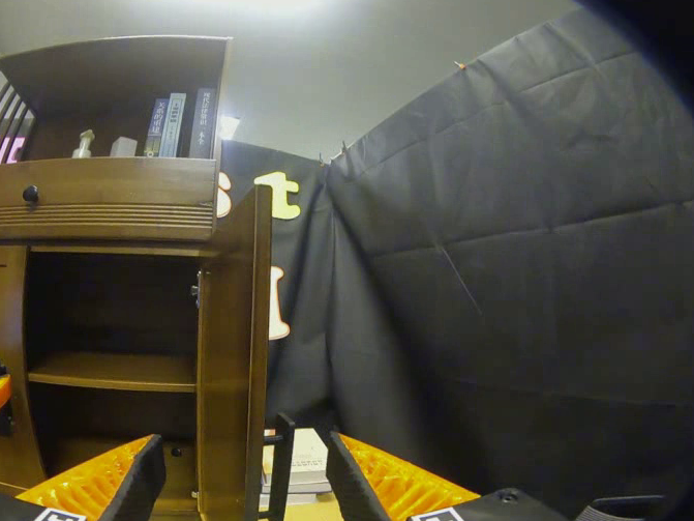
Q1. Roughly how far is the point at (242, 149) from the point at (67, 225) in the actual scene? (Unit: meters)
A1. It's about 1.23 metres.

Q2. Roughly how far is the point at (174, 154) from the point at (386, 387) in the actual scene? (Unit: meters)
A2. It's about 0.94 metres.

Q3. Roughly how far is the point at (287, 113) from the point at (349, 288) in the actual scene? (Unit: meters)
A3. It's about 1.20 metres.

Q4. Out of the point at (386, 387) and the point at (527, 233), which is closer in?
A4. It looks like the point at (527, 233) is nearer.

Q5. Which has the larger distance to the camera, the point at (174, 154) or the point at (349, 288)?
A5. That would be the point at (349, 288).

Q6. Which is at less depth: the point at (242, 149) or the point at (287, 113)?
A6. The nearer one is the point at (242, 149).

